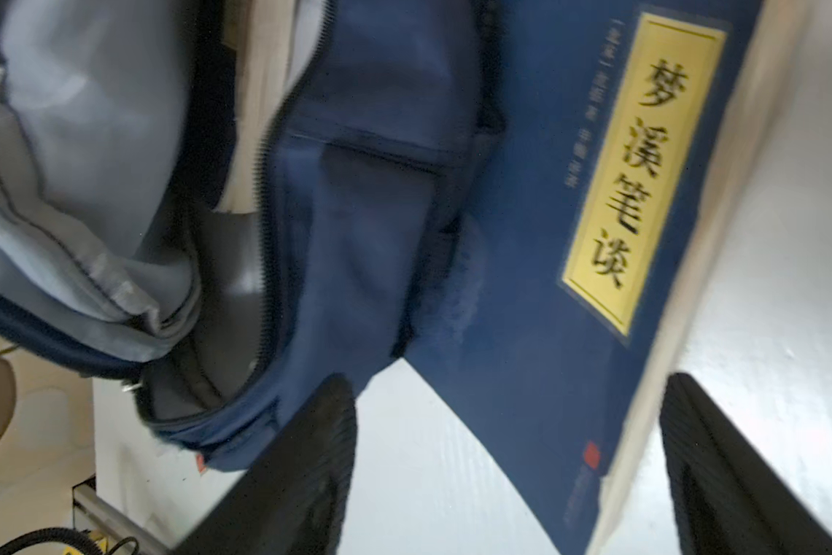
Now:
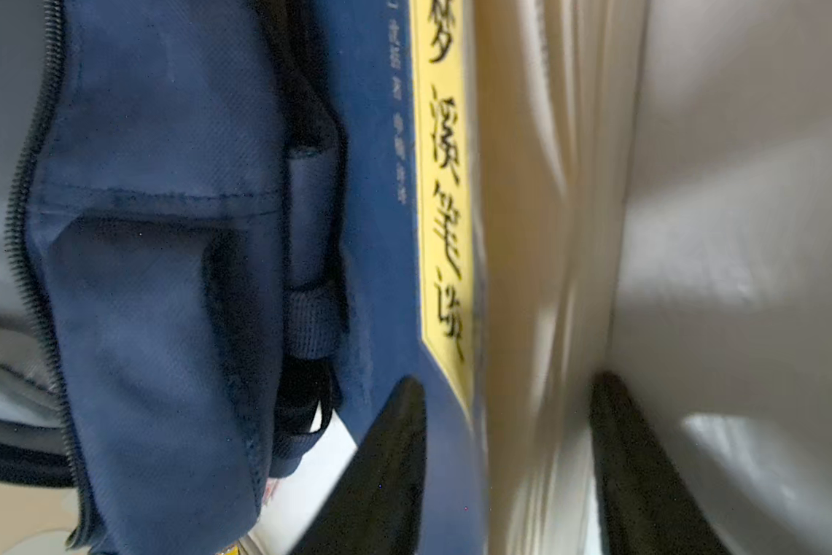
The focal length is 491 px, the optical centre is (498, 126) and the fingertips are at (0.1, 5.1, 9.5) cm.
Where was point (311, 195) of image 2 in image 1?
[478, 165]
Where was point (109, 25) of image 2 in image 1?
[367, 24]
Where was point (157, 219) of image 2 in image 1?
[389, 156]
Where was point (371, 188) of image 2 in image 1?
[526, 174]
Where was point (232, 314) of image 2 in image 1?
[425, 236]
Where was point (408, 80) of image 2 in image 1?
[608, 110]
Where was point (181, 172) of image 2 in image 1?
[417, 128]
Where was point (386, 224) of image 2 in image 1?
[538, 199]
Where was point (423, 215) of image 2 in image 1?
[595, 194]
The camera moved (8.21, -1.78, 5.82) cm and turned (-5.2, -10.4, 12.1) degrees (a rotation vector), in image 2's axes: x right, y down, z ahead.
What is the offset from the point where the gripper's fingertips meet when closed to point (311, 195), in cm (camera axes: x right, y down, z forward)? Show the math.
Match in image 1: (478, 165)
Lens distortion: small
With the camera's turn undone = (478, 165) rotated by (5.2, 10.4, -12.1) degrees = (571, 115)
Shift in x = 571 - 311 = 260 px
Pixels from centre = 571 - 498 = 73 px
Depth = (focal length * move right - pixels from centre * move ahead) / shift = (491 * 8.21 - 73 * 5.82) / 260 = (4031.11 - 424.86) / 260 = 3606.25 / 260 = 13.9 cm
Right of the camera = (x - centre x) * depth / focal length = (311 - 498) * 13.9 / 491 = -5.3 cm
Down from the camera = (y - centre y) * depth / focal length = (195 - 126) * 13.9 / 491 = 2.0 cm
From the fingertips = (right, down, depth) - fingertips = (-5.3, 2.0, 13.9) - (0.1, 5.1, 9.5) = (-5.4, -3.1, 4.4) cm
Is that point where the fingertips would close? no
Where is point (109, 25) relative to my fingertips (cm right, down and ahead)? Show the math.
Match in image 1: (367, 24)
Lens distortion: small
With the camera's turn undone = (367, 24) rotated by (5.2, 10.4, -12.1) degrees = (434, 1)
Shift in x = 434 - 109 = 325 px
Pixels from centre = 434 - 498 = -64 px
Depth = (focal length * move right - pixels from centre * move ahead) / shift = (491 * 8.21 - (-64) * 5.82) / 325 = (4031.11 - (-372.48)) / 325 = 4403.59 / 325 = 13.5 cm
Right of the camera ~ -10.8 cm
Down from the camera ~ -2.6 cm
From the fingertips = (right, down, depth) - fingertips = (-10.8, -2.6, 13.5) - (0.1, 5.1, 9.5) = (-10.9, -7.7, 4.0) cm
Is that point where the fingertips would close? no
